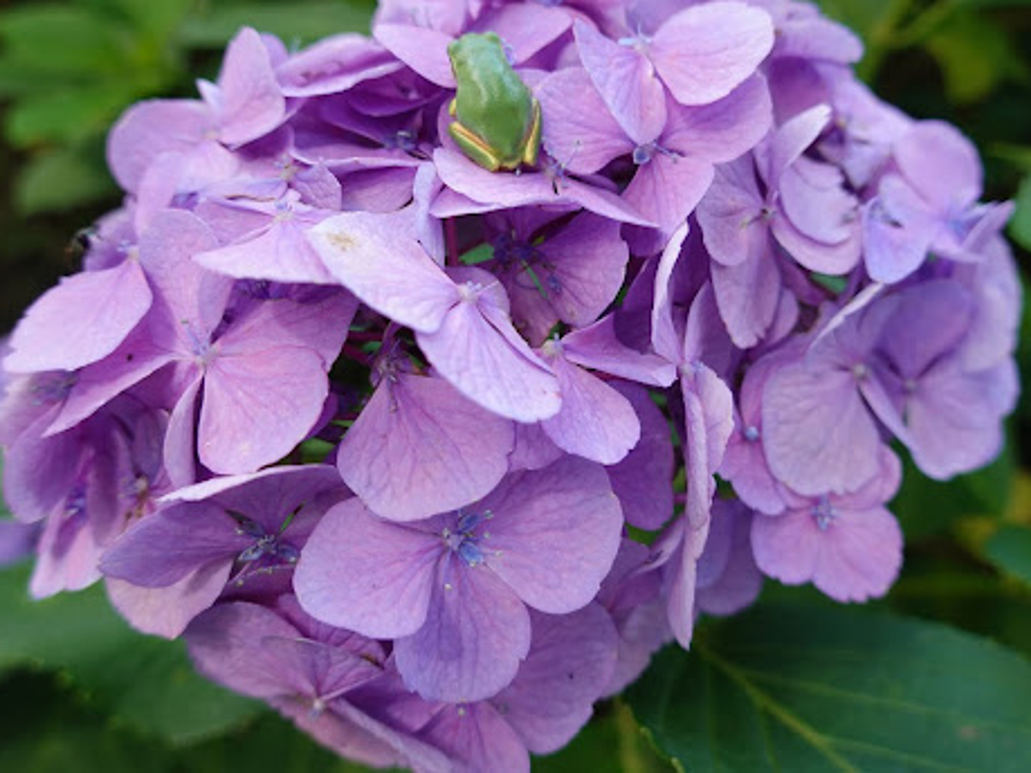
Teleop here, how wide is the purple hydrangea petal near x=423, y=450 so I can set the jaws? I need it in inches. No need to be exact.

1 in.

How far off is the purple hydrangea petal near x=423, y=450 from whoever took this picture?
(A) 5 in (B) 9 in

B

